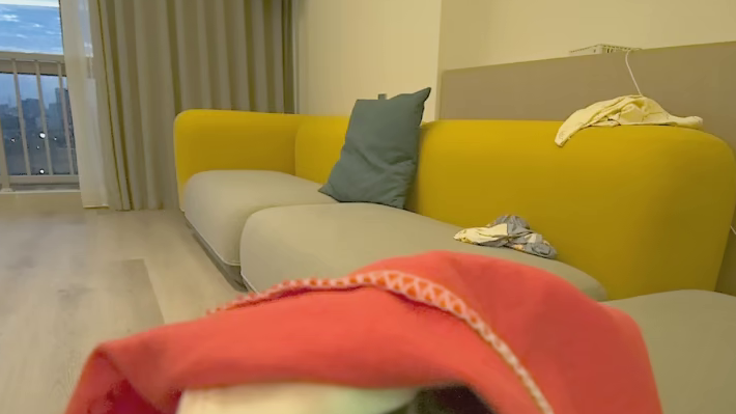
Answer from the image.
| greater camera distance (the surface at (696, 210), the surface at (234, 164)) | surface at (234, 164) |
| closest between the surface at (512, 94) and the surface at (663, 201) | surface at (663, 201) |
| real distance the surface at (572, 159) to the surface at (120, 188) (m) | 3.16 |
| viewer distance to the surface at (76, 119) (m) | 3.52 |
